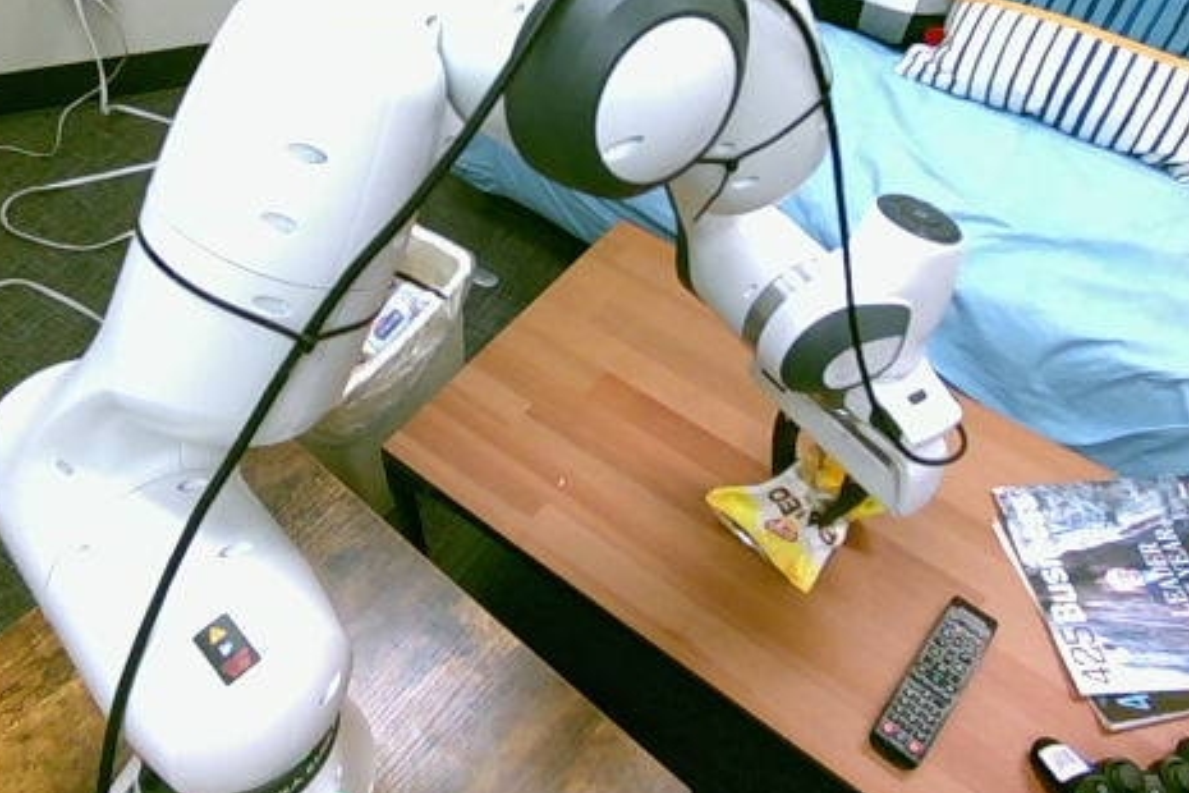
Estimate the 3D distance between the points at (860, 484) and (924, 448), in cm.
8.9
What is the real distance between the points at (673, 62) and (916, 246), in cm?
41.6
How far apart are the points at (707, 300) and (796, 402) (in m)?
0.18
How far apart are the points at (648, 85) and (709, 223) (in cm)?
38.9
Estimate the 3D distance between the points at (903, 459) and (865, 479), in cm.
6.4
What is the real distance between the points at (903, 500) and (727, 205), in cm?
38.2
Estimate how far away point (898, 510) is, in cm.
83.6
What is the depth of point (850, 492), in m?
0.90
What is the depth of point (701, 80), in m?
0.39
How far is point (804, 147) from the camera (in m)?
0.55
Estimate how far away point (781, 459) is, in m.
0.97
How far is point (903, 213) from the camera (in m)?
0.74
